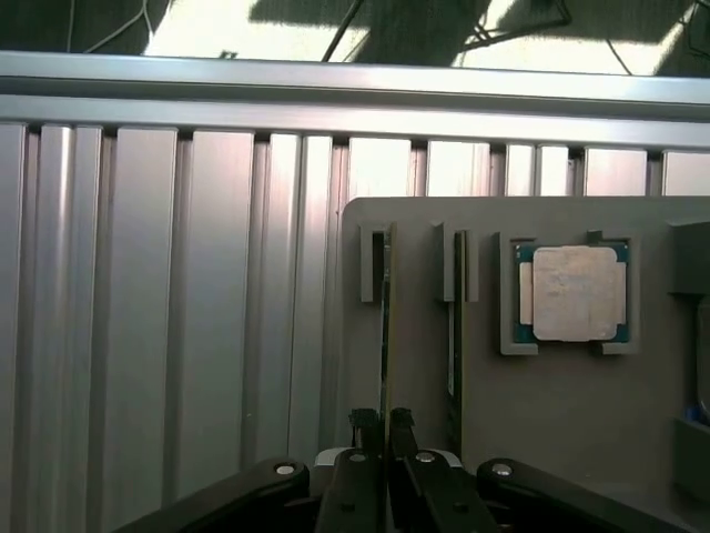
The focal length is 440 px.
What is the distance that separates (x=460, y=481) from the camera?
0.093m

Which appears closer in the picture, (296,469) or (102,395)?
(296,469)

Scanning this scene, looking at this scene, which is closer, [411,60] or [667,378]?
[667,378]

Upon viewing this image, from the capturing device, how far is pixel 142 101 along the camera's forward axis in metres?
0.223

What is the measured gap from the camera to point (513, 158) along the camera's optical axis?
22.0 centimetres

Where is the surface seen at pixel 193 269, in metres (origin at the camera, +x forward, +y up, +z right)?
(0.222, 0.001, -0.082)

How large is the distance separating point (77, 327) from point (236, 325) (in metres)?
0.084

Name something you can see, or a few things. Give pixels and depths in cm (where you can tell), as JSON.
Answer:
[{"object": "ram", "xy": [385, 322]}, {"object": "grey holder", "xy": [533, 411], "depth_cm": 21.0}, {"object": "square silver processor", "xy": [571, 292], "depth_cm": 19.7}]

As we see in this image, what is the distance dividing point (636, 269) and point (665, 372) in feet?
0.182

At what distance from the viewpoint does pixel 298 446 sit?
0.722 feet

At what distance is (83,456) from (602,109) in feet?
1.053

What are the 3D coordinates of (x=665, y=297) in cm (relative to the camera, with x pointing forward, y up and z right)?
(21.0, -1.2, 15.1)

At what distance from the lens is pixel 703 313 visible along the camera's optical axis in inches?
7.86

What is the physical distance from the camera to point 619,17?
1050 millimetres

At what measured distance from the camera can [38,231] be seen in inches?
8.84

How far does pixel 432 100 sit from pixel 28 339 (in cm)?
24.2

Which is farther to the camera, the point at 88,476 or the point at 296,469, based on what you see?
the point at 88,476

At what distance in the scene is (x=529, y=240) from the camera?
20.3cm
